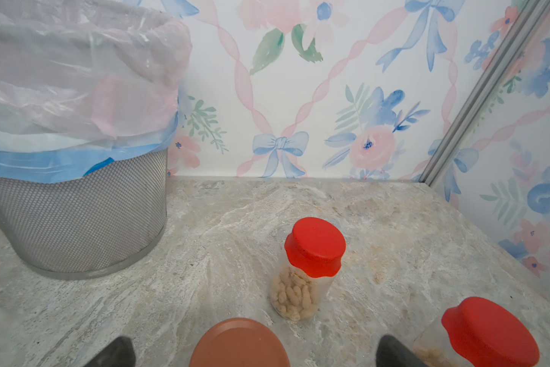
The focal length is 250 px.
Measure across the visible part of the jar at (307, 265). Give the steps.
Real size ~ 13.7 cm
Opposite edges: (286, 318), (326, 221)
Size in pixels = sqrt((326 - 286)**2 + (318 - 221)**2) = 105 px
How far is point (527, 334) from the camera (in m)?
0.244
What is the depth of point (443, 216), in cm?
62.9
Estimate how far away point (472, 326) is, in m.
0.245
